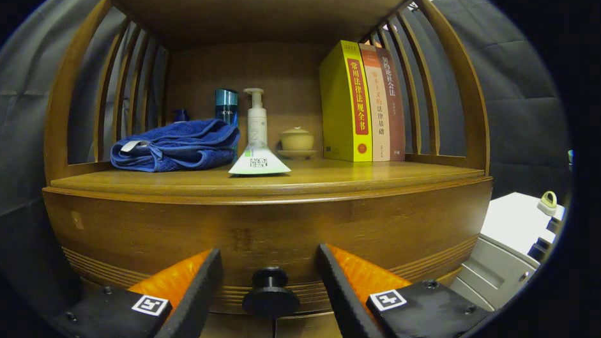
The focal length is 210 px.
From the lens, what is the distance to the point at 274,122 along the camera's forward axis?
499mm

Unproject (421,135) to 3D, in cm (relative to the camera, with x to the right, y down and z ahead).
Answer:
(23.1, -7.1, 34.3)

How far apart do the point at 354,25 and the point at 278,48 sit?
0.710 ft

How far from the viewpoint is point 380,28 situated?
358 mm

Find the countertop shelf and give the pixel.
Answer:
[301, 177]

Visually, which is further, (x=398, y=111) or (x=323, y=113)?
(x=323, y=113)

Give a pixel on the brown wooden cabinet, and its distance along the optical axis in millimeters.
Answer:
(262, 231), 140 millimeters

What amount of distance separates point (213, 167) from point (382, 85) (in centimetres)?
34.3

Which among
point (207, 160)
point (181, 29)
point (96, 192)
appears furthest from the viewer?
point (181, 29)

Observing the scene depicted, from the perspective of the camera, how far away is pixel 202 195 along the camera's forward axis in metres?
0.135

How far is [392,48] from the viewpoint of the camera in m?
0.369

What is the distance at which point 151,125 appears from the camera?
1.247ft

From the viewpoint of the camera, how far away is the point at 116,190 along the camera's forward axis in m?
0.119

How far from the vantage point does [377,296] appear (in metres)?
0.073

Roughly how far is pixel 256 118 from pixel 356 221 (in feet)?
1.202

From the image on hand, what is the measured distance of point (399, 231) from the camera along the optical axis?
16.3 cm

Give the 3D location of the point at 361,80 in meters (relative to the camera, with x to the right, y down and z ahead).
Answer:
(0.119, -0.185, 0.344)

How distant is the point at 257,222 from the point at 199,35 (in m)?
0.530

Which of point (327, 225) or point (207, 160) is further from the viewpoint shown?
point (207, 160)
